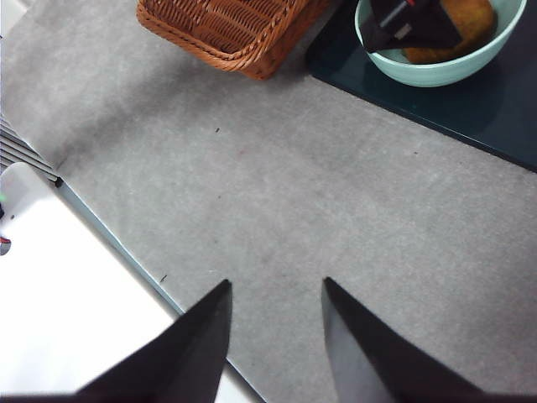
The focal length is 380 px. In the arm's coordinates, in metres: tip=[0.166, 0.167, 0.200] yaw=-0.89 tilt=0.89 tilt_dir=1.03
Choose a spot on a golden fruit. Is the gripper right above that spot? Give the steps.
Golden fruit: pixel (457, 25)
Going straight down, the gripper lands at: (371, 343)
Error right in the image ≈ 0.094 m
Error up in the image ≈ 0.212 m
Image right, in the arm's axes = (cos(yaw), sin(yaw)) = (cos(-0.89), sin(-0.89)) = (0.629, -0.777)
Image up, in the arm's axes = (-sin(yaw), cos(yaw)) = (0.777, 0.629)
Move = error right × image right + error up × image up = 0.094 × (0.629, -0.777) + 0.212 × (0.777, 0.629) = (0.224, 0.060) m
Target = tip + move = (0.166, 0.167) + (0.224, 0.060) = (0.390, 0.227) m
Length of the move = √(0.224² + 0.060²) = 0.232 m
Lined up (within 0.02 m)? 0.232 ≥ 0.02, so no
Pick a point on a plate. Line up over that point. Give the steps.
Plate: pixel (495, 110)
Going straight down, the gripper lands at: (371, 343)
Error right in the image ≈ 0.115 m
Error up in the image ≈ 0.168 m
Image right, in the arm's axes = (cos(yaw), sin(yaw)) = (cos(-0.89), sin(-0.89)) = (0.629, -0.777)
Image up, in the arm's axes = (-sin(yaw), cos(yaw)) = (0.777, 0.629)
Move = error right × image right + error up × image up = 0.115 × (0.629, -0.777) + 0.168 × (0.777, 0.629) = (0.203, 0.016) m
Target = tip + move = (0.166, 0.167) + (0.203, 0.016) = (0.369, 0.183) m
Length of the move = √(0.203² + 0.016²) = 0.204 m
Lined up before moving (within 0.02 m)? 0.204 ≥ 0.02, so no
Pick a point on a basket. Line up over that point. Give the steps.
Basket: pixel (227, 28)
Going straight down, the gripper lands at: (371, 343)
Error right in the image ≈ -0.122 m
Error up in the image ≈ 0.333 m
Image right, in the arm's axes = (cos(yaw), sin(yaw)) = (cos(-0.89), sin(-0.89)) = (0.629, -0.777)
Image up, in the arm's axes = (-sin(yaw), cos(yaw)) = (0.777, 0.629)
Move = error right × image right + error up × image up = -0.122 × (0.629, -0.777) + 0.333 × (0.777, 0.629) = (0.182, 0.304) m
Target = tip + move = (0.166, 0.167) + (0.182, 0.304) = (0.348, 0.471) m
Length of the move = √(0.182² + 0.304²) = 0.354 m
Lined up before moving (within 0.02 m)? 0.354 ≥ 0.02, so no
